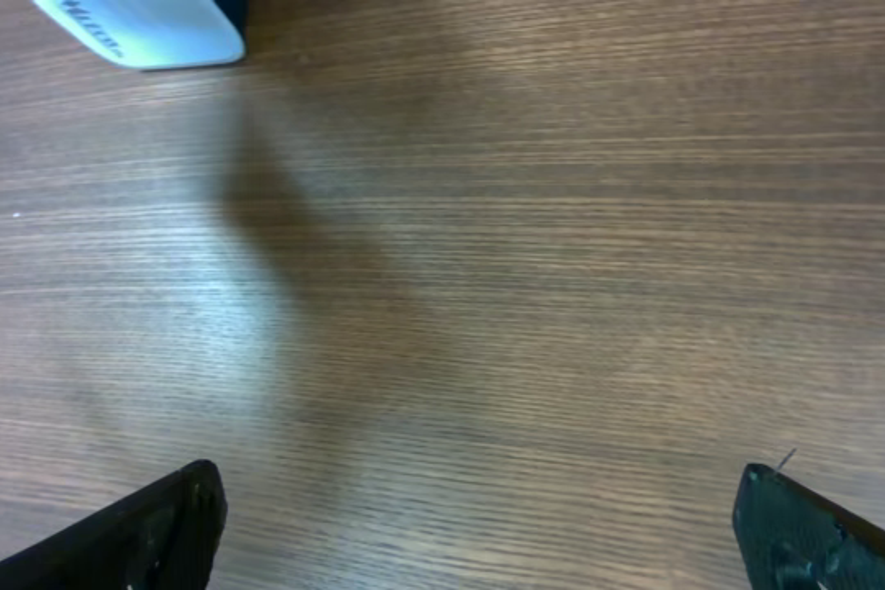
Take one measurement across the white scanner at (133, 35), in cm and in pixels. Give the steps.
Actual size ≈ 8.5 cm
Endpoints: (72, 35), (245, 35)
Apparent size = 245 − 72 = 173 px
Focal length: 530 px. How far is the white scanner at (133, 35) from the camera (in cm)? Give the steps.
Depth = focal length × actual size / apparent size = 530 × 8.5 / 173 = 26.0 cm
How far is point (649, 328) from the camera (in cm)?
20.0
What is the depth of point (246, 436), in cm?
23.8
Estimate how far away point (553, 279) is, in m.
0.212
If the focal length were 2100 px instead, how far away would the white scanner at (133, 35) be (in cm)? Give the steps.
Depth = focal length × actual size / apparent size = 2100 × 8.5 / 173 = 103.2 cm
